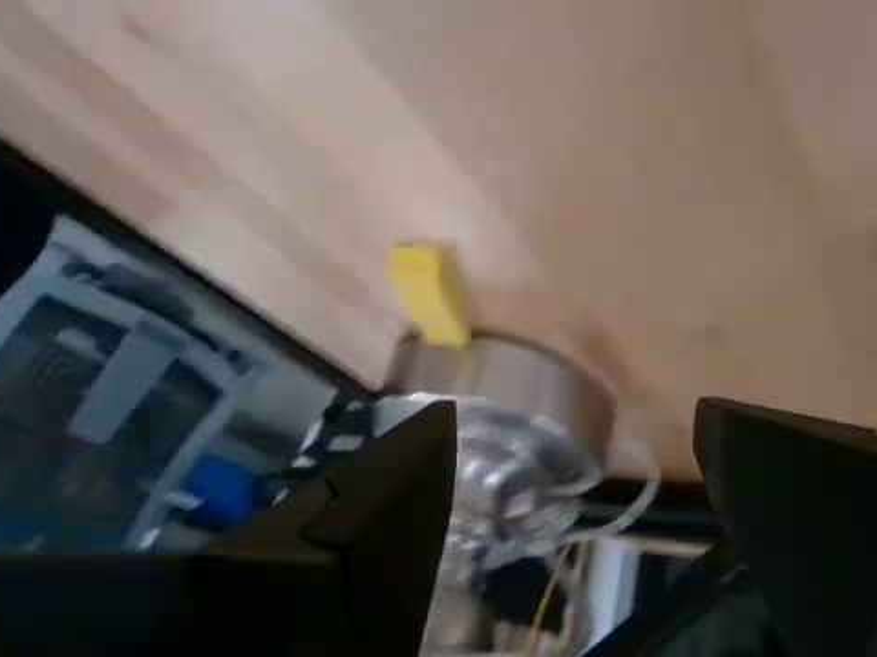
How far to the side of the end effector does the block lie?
Roughly 5.2 cm to the left for the block.
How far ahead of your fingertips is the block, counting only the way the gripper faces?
Estimated 13.3 cm.
